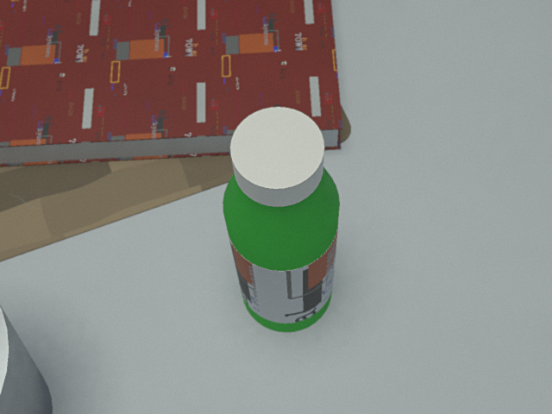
What is the true 3D distance from the spot at pixel (194, 8) to the bottle at (282, 219)? Reply in plain English. -> Around 19.6 centimeters.
Tell me the distance from the viewpoint to the spot at pixel (194, 8). Reply in plain English. -> The camera is 41.8 centimeters from the spot at pixel (194, 8).
Relative to the camera, is the spot at pixel (35, 175) nearer than the bottle at (282, 219)? -> no
Compute the depth of the spot at pixel (264, 199) in camera coordinates. Reply in plain English. -> Maybe 25.1 centimeters.
So how far away from us is the spot at pixel (112, 21) in this picture? Reply in plain English. -> 41.6 centimeters, roughly.
depth of the spot at pixel (74, 21)
Reply in plain English. -> It's roughly 41.7 centimeters from the lens.
how far away is the spot at pixel (351, 235) from the camera in this shot
Reply in plain English. -> About 38.2 centimeters.
